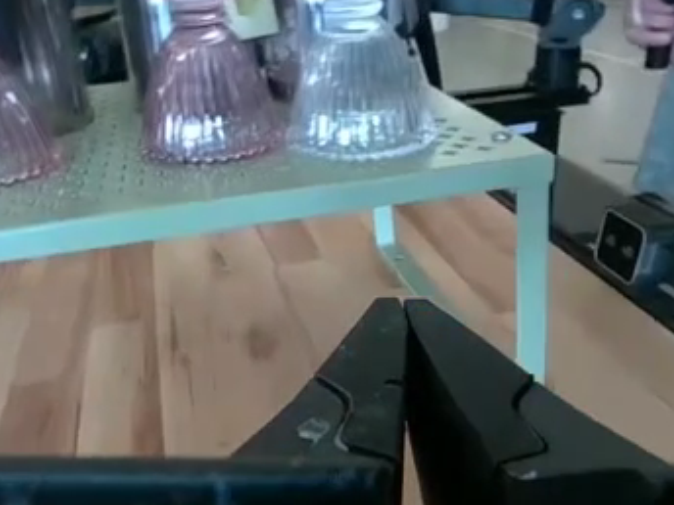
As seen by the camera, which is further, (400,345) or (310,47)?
(310,47)

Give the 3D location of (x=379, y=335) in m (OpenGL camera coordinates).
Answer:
(0.006, -0.012, -0.090)

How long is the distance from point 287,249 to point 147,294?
0.12 metres

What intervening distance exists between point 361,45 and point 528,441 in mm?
236

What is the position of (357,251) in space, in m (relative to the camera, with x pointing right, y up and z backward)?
(0.017, 0.001, -0.519)

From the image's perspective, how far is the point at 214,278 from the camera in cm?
48.9

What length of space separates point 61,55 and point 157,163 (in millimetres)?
99

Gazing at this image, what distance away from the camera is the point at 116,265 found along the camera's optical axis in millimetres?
516

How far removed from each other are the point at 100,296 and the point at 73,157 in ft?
0.66

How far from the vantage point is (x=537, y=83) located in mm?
844

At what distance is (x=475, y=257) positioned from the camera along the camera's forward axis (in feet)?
1.66

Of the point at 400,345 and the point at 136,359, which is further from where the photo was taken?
the point at 136,359

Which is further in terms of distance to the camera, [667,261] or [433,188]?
[667,261]

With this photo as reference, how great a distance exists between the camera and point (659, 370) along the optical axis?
0.36 metres

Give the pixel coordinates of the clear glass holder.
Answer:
[351, 40]

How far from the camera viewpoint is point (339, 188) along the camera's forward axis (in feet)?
0.85

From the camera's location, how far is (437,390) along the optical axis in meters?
0.08

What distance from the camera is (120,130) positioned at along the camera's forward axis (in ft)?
1.08
